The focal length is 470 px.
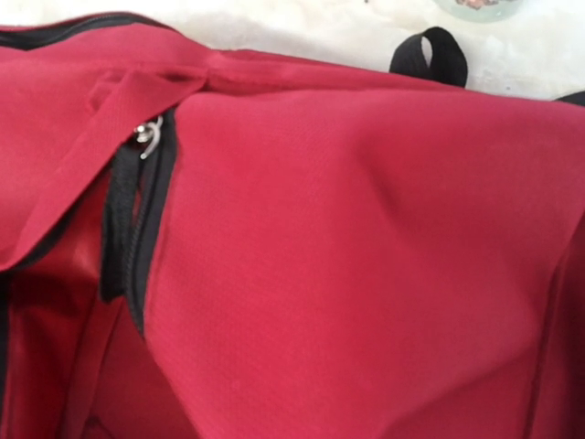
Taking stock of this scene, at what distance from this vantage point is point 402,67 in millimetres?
258

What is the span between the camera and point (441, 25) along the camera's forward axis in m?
0.289

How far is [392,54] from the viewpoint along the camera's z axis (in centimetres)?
28.4

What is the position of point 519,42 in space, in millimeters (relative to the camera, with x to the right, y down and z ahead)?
(157, -120, 286)

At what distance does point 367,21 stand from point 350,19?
12 mm

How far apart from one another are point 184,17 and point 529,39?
0.774ft

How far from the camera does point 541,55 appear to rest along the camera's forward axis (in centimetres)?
28.3

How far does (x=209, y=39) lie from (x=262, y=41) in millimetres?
35

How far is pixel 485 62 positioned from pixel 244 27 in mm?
159

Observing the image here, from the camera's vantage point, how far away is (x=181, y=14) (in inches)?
11.64

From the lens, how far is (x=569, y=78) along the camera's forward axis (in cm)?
27.9

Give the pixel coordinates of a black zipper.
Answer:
(138,247)

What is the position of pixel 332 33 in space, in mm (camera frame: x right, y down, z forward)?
(29, -120, 289)

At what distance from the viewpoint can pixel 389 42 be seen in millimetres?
286

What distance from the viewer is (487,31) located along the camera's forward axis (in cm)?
28.8
